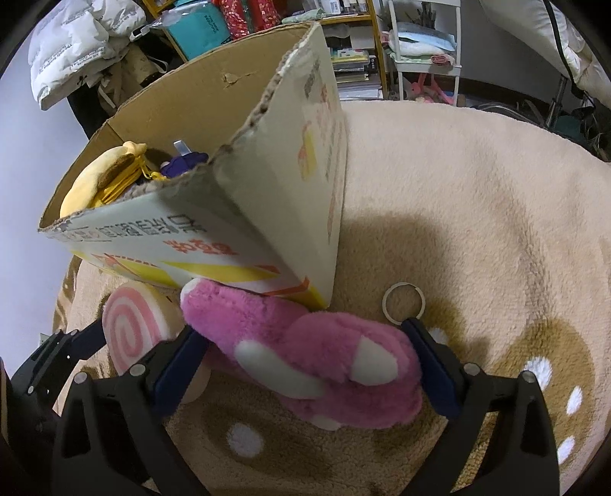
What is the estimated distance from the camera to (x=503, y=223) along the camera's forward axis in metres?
0.12

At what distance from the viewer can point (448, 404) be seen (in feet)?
0.19

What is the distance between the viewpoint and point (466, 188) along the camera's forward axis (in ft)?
0.45

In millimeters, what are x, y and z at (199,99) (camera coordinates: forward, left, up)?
(151, 87, 128)

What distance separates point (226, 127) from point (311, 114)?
0.14m

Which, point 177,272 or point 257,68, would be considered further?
point 257,68

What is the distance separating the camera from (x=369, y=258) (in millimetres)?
137

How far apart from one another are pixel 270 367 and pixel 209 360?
5.0 centimetres

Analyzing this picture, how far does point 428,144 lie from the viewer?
0.531 feet

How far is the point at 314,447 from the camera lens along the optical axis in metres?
0.10

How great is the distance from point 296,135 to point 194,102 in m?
0.16

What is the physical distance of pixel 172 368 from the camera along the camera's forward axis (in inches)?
2.73

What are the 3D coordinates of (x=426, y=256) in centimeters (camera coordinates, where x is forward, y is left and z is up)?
(12.8, -7.3, -0.2)

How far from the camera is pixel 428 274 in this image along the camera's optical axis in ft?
0.40

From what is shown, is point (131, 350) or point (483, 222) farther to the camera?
point (483, 222)

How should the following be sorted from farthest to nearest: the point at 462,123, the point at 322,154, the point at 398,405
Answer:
the point at 462,123, the point at 322,154, the point at 398,405

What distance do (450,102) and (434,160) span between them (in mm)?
856
